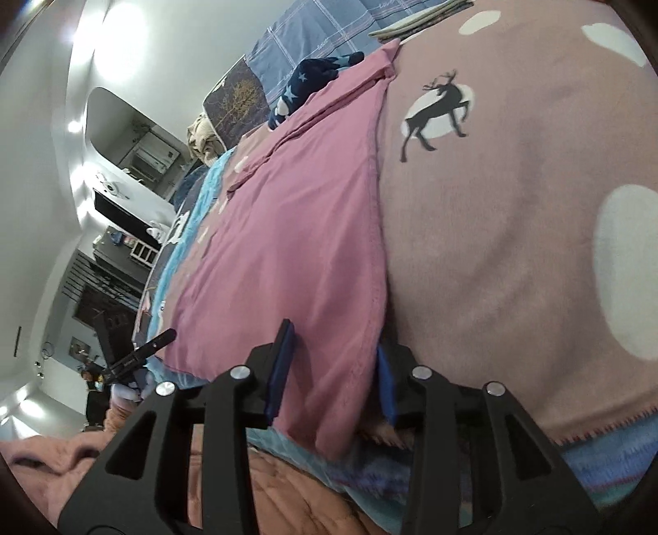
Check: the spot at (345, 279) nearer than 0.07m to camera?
no
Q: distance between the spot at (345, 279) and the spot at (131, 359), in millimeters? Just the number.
337
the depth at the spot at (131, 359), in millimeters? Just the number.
253
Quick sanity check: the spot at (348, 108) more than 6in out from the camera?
yes
